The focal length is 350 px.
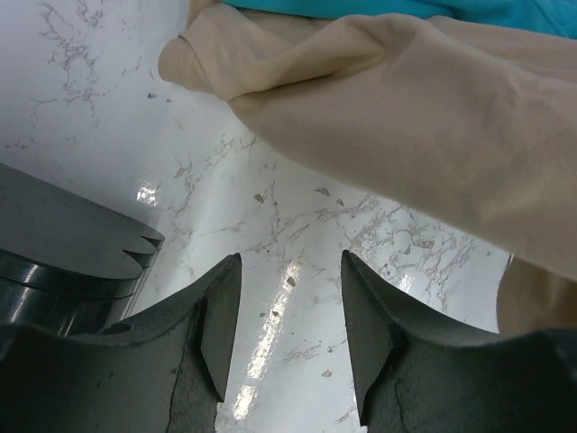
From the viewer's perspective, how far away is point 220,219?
0.317 metres

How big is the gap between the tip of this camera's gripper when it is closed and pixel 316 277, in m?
0.202

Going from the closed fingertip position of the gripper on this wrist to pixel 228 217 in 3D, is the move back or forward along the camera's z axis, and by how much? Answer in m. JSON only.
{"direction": "forward", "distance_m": 0.170}

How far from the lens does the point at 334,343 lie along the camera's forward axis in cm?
35.6

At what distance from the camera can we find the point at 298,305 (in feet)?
1.125

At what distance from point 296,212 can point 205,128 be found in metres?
0.111

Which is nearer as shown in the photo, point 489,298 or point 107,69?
point 107,69

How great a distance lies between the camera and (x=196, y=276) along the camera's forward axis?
12.42 inches

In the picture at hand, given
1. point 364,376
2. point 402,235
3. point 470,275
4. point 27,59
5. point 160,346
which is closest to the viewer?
point 160,346

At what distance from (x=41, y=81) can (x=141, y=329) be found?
29.0 centimetres

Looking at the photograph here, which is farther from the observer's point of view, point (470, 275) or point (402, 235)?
point (470, 275)

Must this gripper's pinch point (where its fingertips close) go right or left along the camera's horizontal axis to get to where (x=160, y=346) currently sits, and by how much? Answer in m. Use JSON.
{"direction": "left", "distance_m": 0.022}

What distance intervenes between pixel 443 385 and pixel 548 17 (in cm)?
37.1

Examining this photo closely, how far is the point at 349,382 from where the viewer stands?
364mm

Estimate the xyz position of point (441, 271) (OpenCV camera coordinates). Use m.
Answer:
(0.160, 0.059, 0.383)

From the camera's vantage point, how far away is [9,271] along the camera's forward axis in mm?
118

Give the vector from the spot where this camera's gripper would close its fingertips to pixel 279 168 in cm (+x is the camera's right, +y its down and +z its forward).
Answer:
(-1.2, -6.5, 17.8)

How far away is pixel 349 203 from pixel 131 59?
0.752 feet

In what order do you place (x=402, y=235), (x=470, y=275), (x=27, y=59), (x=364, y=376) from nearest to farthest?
(x=364, y=376)
(x=27, y=59)
(x=402, y=235)
(x=470, y=275)

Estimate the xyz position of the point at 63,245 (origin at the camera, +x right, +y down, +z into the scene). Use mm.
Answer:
(-97, 12, 148)

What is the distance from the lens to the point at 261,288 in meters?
0.332

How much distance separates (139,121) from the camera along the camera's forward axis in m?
0.293

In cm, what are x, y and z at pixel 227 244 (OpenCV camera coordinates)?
(-6.0, 2.3, 32.0)

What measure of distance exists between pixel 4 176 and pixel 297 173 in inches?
8.72

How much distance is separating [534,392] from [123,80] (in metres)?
0.328

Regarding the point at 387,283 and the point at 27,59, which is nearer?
the point at 387,283

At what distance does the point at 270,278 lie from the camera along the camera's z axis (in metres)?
0.333
